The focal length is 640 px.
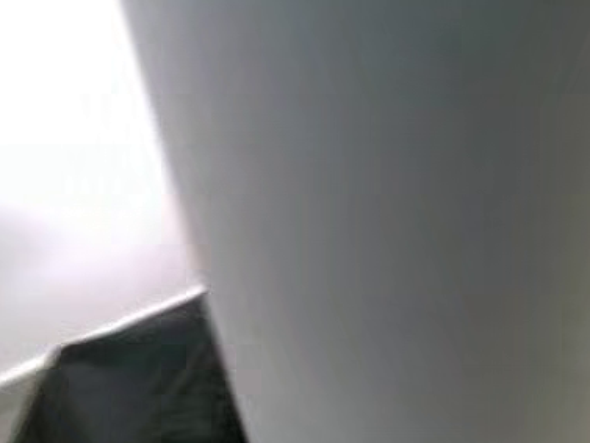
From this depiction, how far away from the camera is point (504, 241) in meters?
0.04

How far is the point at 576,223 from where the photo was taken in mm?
42

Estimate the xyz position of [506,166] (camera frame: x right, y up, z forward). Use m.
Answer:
(0.014, 0.004, 0.041)

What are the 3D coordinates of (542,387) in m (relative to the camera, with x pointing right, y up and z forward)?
(0.021, -0.014, 0.051)

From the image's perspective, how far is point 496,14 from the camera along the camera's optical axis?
1.46 inches

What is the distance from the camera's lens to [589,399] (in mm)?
52

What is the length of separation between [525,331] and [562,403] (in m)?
0.01

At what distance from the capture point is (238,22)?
41 mm

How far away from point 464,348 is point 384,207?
0.047 ft

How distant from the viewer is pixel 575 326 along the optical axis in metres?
0.05

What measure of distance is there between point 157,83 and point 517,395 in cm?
3.8

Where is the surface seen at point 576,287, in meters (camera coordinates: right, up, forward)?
(0.021, -0.005, 0.045)

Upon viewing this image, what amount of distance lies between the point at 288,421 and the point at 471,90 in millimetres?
38

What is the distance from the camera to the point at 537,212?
41mm

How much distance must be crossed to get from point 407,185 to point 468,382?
0.02 metres

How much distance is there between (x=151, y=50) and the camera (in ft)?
0.15

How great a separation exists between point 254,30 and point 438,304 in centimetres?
2.3

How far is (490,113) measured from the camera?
0.04 metres
